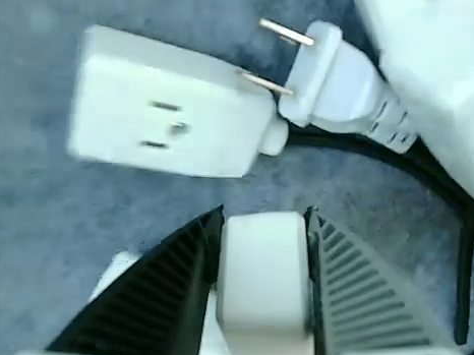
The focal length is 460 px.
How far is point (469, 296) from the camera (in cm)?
18.5
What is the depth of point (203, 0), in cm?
11.7
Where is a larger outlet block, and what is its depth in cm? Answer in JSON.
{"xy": [462, 61], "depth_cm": 8.7}
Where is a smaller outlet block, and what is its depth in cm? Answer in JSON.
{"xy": [163, 112], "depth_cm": 11.0}
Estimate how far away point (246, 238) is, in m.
0.12
